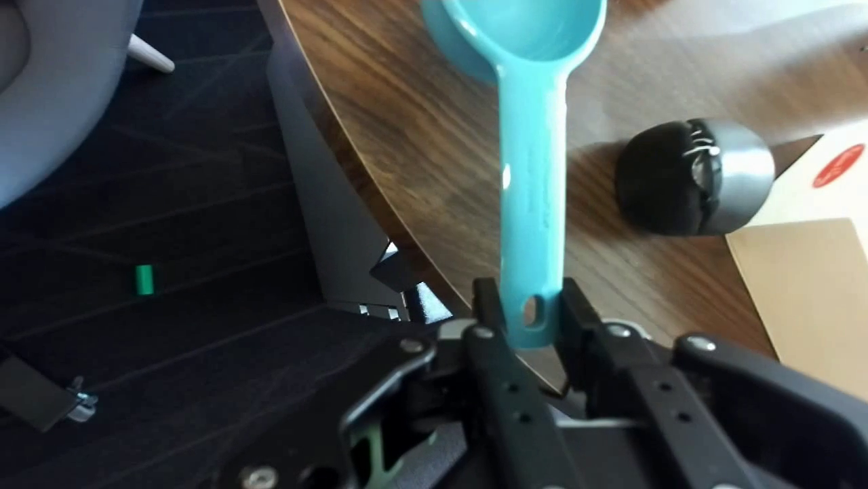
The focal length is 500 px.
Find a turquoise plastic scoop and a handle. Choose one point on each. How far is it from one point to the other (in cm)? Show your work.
Turquoise plastic scoop: pixel (517, 41), depth ≈ 16.6 cm
Handle: pixel (531, 90), depth ≈ 15.0 cm
Offset across the image ≈ 2.2 cm
Depth offset = 16.6 − 15.0 = 1.6 cm
Total distance = √(offset across the image² + depth offset²) = √(2.2² + 1.6²) = 2.7 cm
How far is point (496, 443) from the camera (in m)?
0.08
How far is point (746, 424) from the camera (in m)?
0.11
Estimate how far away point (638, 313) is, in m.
0.25
